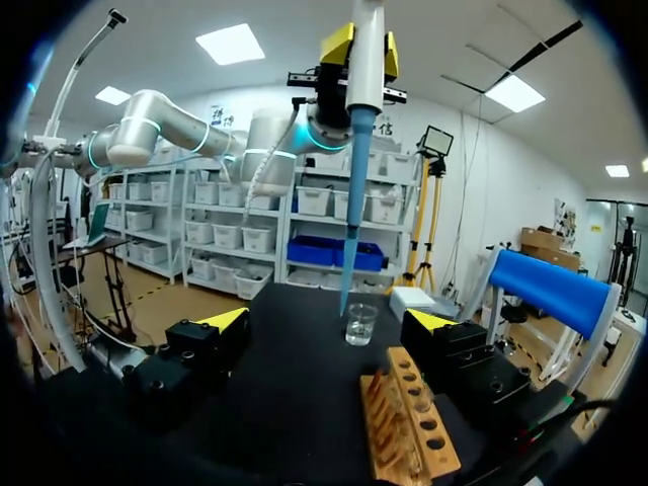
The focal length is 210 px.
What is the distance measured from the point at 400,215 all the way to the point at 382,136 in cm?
95.5

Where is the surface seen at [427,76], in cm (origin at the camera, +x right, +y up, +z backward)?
(108.0, 173.9, -165.1)

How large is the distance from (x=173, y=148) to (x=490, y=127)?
4.22 metres

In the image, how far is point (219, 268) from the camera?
77.42 inches

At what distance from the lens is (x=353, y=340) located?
44.0cm

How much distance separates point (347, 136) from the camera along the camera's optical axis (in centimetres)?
30.8

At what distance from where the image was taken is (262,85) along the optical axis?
2.22 metres

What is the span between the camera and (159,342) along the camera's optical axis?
105.7 cm

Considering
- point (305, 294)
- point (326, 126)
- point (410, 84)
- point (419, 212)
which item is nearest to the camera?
point (326, 126)

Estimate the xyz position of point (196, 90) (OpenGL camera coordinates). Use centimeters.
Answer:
(-194.4, 215.5, -215.5)

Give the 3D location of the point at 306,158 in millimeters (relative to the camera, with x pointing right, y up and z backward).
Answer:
(-222, 781, -2042)

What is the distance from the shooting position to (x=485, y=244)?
92.48 inches

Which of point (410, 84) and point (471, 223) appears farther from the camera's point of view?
point (471, 223)

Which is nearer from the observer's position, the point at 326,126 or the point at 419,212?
the point at 326,126

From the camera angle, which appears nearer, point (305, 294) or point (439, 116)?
point (305, 294)

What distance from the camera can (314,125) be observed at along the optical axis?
302 millimetres

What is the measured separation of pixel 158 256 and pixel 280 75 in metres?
2.82

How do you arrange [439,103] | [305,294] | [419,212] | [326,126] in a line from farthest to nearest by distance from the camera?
[439,103]
[419,212]
[305,294]
[326,126]

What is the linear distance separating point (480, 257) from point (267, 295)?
240.4 centimetres

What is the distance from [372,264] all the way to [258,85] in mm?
2635

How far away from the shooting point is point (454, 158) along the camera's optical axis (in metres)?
2.23

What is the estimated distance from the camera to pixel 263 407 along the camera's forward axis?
23.6cm

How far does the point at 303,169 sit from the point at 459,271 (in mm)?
2291
